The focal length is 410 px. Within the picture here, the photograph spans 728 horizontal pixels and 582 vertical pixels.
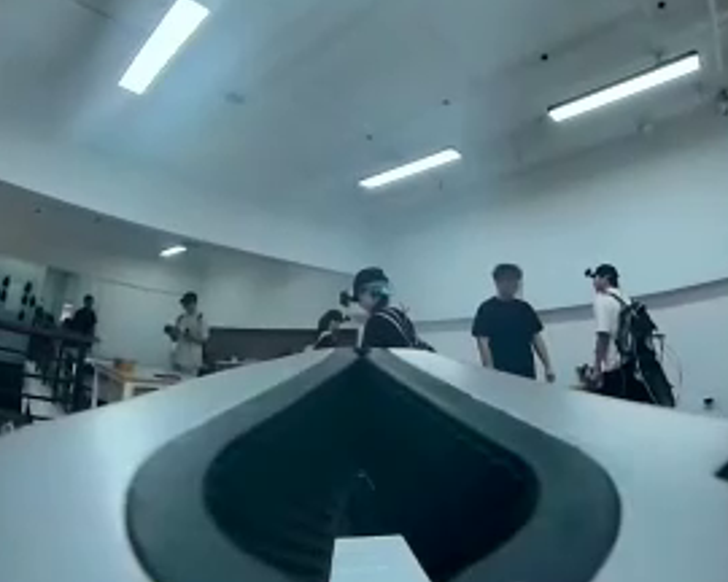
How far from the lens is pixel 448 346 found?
5.448m

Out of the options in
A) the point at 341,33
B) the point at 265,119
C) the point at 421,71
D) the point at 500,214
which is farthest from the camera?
the point at 500,214

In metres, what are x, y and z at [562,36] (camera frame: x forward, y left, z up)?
(2.658, -1.672, 1.985)

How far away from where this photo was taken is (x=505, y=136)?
4.150 meters

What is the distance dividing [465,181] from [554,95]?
1.757 m

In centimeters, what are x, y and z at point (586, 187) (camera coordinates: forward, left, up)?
(401.5, -243.9, 100.7)

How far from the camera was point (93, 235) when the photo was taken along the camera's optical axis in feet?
18.892

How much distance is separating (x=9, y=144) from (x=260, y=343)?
5087 mm

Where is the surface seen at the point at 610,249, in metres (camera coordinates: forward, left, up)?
(3.896, -2.556, 0.302)

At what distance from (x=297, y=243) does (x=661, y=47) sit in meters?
4.643

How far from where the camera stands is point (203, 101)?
147.72 inches

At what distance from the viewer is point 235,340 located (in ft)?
24.472

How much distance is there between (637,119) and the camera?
3.423m

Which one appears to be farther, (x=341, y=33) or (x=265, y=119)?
(x=265, y=119)

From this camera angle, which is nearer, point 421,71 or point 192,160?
point 421,71

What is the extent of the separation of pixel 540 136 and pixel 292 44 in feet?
9.247

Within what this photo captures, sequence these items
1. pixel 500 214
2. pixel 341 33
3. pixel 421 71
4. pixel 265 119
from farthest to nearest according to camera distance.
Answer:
pixel 500 214 > pixel 265 119 > pixel 421 71 > pixel 341 33

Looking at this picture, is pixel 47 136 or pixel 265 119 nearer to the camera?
pixel 47 136

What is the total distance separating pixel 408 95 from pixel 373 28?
93.7 centimetres

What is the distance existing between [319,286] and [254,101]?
371.6 centimetres

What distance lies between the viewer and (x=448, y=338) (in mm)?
5439

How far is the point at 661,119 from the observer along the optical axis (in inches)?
132.64

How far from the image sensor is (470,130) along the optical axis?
13.536 feet
